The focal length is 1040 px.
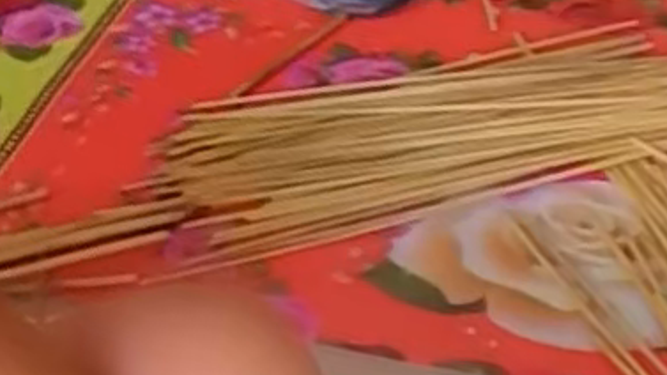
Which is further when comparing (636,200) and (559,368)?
(636,200)

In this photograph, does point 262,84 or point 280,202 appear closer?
point 280,202

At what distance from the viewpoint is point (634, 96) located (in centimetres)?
121.4

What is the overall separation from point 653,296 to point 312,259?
0.348m

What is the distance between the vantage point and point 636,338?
0.988 metres

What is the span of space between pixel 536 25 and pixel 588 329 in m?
0.517

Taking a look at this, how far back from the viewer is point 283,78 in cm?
128.5

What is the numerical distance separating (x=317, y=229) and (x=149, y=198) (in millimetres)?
195

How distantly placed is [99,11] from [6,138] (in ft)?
0.975

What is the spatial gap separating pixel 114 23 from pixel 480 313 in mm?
681

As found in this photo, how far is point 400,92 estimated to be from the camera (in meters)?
1.242

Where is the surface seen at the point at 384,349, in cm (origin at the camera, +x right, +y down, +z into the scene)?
(4.9, 15.5, 99.0)

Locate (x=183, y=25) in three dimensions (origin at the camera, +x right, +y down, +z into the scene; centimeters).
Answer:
(-20.1, -21.6, 143.2)

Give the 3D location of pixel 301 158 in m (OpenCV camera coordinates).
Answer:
(-0.035, -0.032, 1.164)

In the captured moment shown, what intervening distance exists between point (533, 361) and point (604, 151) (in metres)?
0.298

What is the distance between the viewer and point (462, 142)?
1183 mm

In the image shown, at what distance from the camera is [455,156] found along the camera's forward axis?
1.176 metres

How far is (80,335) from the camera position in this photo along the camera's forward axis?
1.230ft

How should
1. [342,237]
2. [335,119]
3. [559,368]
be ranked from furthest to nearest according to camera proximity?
[335,119] > [342,237] > [559,368]

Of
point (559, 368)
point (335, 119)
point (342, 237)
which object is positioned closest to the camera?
point (559, 368)

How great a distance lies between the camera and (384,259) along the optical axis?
3.524 ft

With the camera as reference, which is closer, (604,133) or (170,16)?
(604,133)

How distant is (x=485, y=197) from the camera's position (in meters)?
1.143
